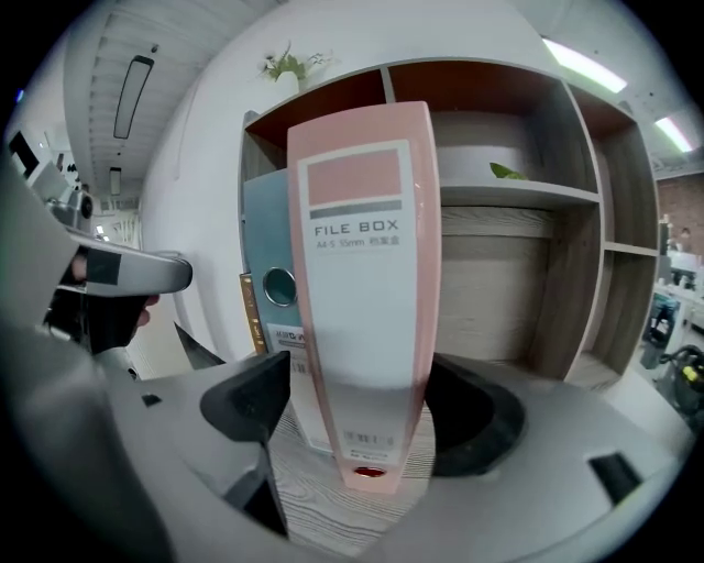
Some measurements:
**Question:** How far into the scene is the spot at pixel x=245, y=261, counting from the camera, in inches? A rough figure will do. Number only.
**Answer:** 12

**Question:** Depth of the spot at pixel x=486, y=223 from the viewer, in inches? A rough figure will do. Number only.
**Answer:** 10

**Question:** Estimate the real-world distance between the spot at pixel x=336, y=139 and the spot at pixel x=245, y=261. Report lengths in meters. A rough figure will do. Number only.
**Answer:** 0.34

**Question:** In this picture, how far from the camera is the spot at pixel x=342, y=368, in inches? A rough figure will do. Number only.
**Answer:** 3

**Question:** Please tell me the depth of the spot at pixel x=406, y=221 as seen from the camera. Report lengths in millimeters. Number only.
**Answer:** 51

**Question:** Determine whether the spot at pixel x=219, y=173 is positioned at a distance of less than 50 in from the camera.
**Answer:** Yes.

